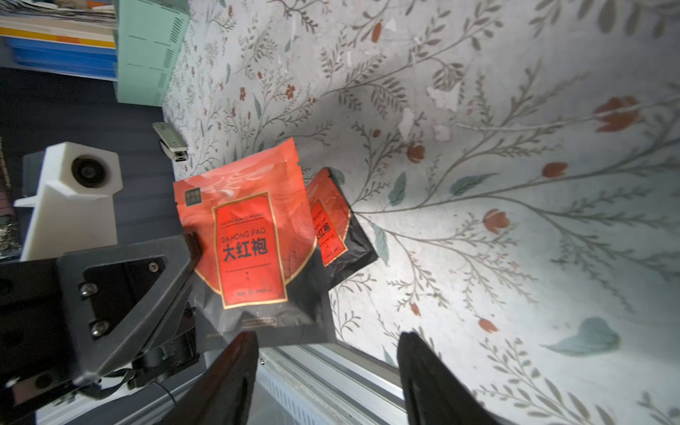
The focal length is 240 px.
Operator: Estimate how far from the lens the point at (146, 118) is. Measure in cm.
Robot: 64 cm
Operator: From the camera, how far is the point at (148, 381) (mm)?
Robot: 343 mm
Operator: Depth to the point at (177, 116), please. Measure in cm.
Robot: 54 cm
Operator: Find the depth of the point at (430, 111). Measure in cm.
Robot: 14 cm
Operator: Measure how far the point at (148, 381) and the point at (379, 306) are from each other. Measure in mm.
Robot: 372 mm
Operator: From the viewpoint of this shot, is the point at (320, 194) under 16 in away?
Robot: Yes
